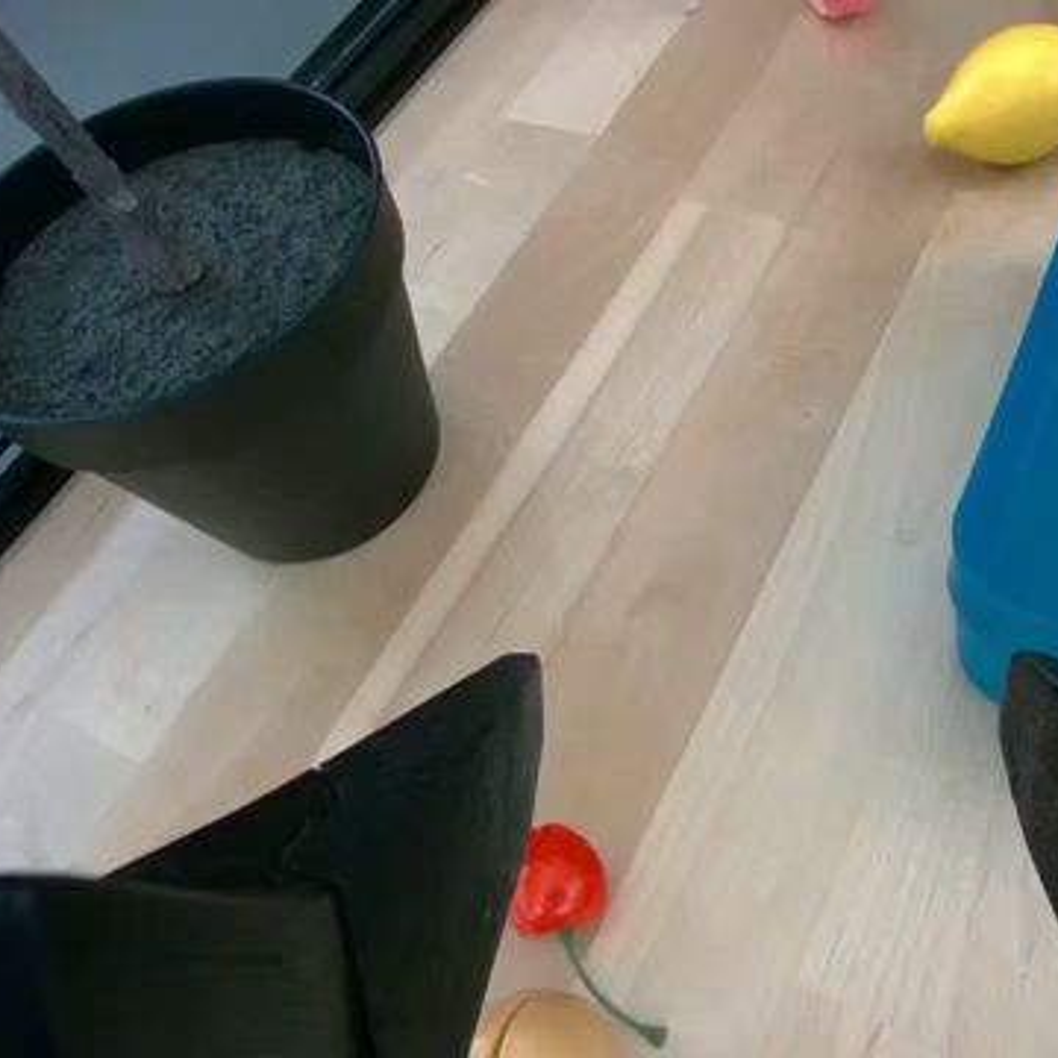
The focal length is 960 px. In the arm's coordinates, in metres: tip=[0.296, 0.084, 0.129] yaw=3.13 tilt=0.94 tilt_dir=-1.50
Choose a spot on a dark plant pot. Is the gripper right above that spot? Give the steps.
Dark plant pot: at (283, 454)
Spot straight below the gripper: (774, 942)
Gap right in the picture ≈ -0.117 m
Gap up in the picture ≈ 0.106 m
Picture right, in the arm's axes = (cos(yaw), sin(yaw)) = (cos(3.13), sin(3.13)) = (-1.000, 0.012)
Picture up, in the arm's axes = (-sin(yaw), cos(yaw)) = (-0.012, -1.000)
Move = gap right × picture right + gap up × picture up = -0.117 × (-1.000, 0.012) + 0.106 × (-0.012, -1.000) = (0.116, -0.107) m
New position = tip + move = (0.296, 0.084) + (0.116, -0.107) = (0.412, -0.023) m
Distance to move = √(0.116² + (-0.107)²) = 0.158 m
Lined up (within 0.02 m)? 0.158 ≥ 0.02, so no
